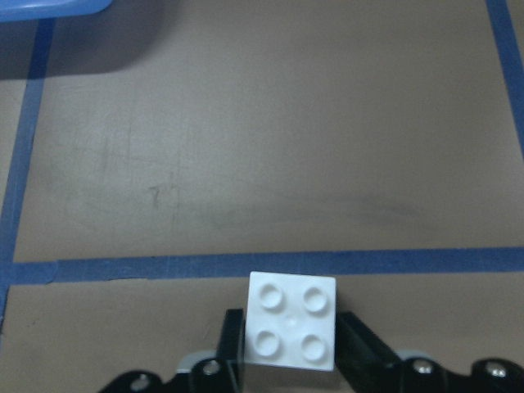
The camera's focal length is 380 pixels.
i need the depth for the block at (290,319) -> 13.6 cm
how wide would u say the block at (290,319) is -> 3.1 cm
